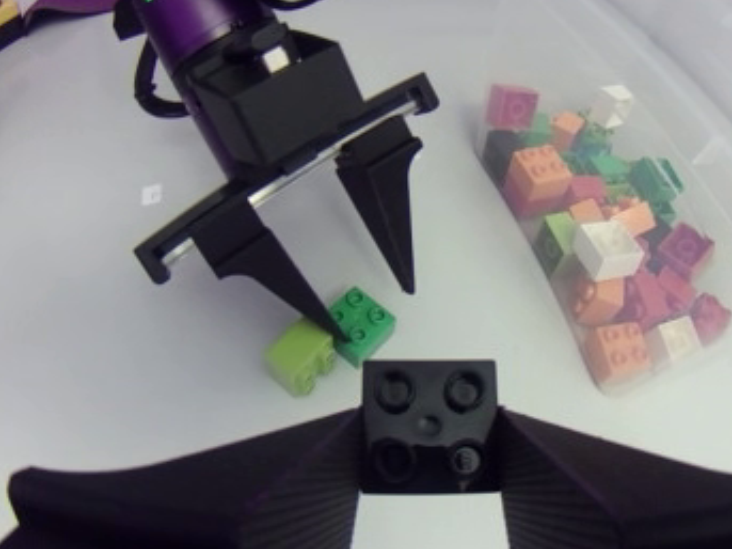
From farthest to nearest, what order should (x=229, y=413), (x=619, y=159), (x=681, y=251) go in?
(x=229, y=413)
(x=619, y=159)
(x=681, y=251)

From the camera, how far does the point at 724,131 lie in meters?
0.269

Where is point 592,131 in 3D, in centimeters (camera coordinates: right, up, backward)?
(10.9, 7.2, -21.4)

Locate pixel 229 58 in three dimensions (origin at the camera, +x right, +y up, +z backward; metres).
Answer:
(-0.055, 0.083, -0.172)

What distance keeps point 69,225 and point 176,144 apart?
10.7 centimetres

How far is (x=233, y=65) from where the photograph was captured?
17.1cm

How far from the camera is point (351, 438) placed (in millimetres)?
91

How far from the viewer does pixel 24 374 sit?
9.83 inches

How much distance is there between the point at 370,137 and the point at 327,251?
0.352 ft

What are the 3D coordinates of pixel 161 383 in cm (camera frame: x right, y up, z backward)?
(-11.9, -6.0, -25.7)

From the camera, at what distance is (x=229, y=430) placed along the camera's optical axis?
0.245 meters

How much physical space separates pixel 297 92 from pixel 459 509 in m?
0.209

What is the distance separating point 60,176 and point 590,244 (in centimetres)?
39.6

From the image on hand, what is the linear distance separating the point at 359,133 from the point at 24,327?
25.3 cm

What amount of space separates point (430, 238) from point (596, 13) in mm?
184

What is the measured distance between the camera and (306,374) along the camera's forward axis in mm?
244

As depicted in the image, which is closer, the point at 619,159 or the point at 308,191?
the point at 619,159

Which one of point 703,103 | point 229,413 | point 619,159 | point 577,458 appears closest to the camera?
point 577,458

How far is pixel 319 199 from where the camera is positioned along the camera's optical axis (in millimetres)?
338

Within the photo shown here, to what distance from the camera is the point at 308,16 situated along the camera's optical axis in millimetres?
492

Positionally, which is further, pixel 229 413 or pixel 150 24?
pixel 229 413

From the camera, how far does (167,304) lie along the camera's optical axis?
28.5cm
